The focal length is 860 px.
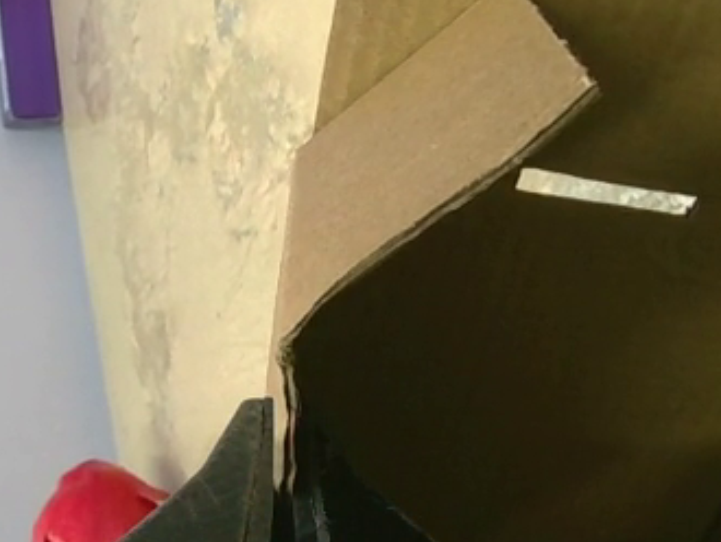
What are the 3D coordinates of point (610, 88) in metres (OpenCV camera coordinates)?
(0.039, -0.028, 0.139)

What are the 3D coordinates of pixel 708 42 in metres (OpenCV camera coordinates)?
(0.052, -0.034, 0.134)

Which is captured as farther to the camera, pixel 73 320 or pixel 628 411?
pixel 73 320

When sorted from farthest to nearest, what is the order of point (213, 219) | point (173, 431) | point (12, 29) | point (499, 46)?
point (12, 29) → point (173, 431) → point (213, 219) → point (499, 46)

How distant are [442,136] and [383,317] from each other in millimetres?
51

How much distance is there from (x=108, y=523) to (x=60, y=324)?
0.27 meters

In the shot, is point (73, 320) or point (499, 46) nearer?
point (499, 46)

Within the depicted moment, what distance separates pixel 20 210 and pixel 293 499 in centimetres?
65.5

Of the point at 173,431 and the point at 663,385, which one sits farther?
the point at 173,431

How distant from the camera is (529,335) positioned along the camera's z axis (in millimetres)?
161

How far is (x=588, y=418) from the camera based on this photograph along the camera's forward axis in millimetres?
170

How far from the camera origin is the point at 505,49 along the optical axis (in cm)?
11.2

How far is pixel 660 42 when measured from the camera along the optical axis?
0.13 m

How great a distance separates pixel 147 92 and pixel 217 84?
0.345ft

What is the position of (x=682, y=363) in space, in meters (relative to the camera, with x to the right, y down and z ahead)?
(0.061, 0.018, 0.167)

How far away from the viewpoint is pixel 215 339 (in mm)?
432

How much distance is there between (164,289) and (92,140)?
0.17 m

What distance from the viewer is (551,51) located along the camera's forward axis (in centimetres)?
10.3

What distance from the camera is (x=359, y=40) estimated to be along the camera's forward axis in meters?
0.13

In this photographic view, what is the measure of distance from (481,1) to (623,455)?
3.75 inches

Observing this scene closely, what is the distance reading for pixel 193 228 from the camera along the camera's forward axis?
0.45 meters

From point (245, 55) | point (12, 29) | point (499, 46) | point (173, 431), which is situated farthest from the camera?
point (12, 29)

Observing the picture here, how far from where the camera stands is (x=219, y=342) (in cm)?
42.6
